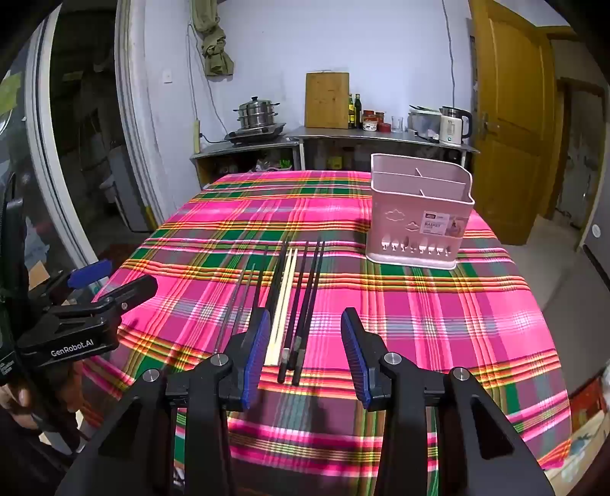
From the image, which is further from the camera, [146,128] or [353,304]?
[146,128]

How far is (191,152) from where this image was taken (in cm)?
133.9

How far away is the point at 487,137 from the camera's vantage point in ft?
3.333

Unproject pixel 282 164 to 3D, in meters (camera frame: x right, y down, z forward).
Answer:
(-0.131, -0.569, 1.376)

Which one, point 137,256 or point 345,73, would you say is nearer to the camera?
point 137,256

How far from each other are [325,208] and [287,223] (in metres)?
0.091

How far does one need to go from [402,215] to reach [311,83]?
1.608 meters

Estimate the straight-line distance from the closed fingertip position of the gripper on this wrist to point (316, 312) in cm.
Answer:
14.7

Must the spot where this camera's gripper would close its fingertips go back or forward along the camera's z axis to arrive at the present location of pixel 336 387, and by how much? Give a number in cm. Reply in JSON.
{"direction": "forward", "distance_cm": 6.7}

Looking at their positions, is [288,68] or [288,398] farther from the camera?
[288,68]

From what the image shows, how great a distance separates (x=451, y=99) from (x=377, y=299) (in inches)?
72.81

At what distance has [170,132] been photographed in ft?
3.645

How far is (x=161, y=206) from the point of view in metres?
1.268

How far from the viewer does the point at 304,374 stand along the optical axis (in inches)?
8.32

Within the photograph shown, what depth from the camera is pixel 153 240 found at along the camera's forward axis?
44.3 cm

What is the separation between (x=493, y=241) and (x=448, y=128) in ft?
3.559

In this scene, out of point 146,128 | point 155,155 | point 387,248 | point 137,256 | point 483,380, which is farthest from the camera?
point 155,155

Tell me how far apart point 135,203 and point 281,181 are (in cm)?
166.2

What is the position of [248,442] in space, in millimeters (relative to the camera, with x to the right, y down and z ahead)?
(-49, 163, 155)

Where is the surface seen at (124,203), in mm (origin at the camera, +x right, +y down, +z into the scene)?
(-1638, -486, 1643)

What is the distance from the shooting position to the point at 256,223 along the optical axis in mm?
457

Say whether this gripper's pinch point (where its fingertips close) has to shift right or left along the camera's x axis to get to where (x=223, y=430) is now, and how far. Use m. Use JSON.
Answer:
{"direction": "left", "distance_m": 0.024}

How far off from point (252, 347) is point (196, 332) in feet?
0.710

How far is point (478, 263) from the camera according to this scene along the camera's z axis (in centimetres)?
30.9

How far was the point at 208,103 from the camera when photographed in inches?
53.58

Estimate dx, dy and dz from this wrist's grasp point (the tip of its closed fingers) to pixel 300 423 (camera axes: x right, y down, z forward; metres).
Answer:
(-0.004, 0.111, 0.041)

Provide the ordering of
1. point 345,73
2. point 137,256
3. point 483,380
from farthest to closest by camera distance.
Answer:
1. point 345,73
2. point 137,256
3. point 483,380
